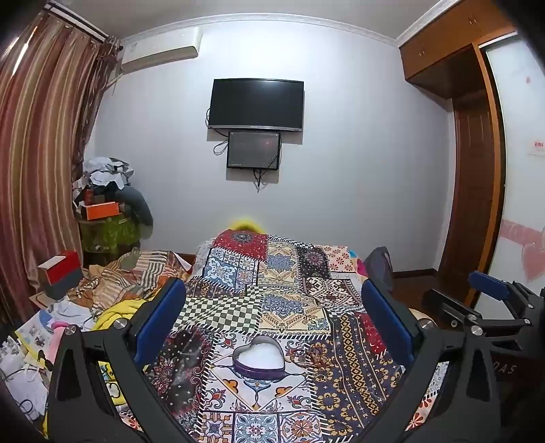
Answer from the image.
estimated 3D distance, the smaller screen at (254, 150) to the heart-shaped box at (259, 356) ... 4.7 ft
lens-to-heart-shaped box at (259, 356) distance ... 1.1 ft
the dark television at (256, 105) depth estimate ... 4.7 ft
the smaller screen at (254, 150) minus the patchwork cloth at (293, 307) depth ... 3.3 ft
larger camera distance the surface at (178, 247) or the surface at (256, 125) ... The surface at (178, 247)
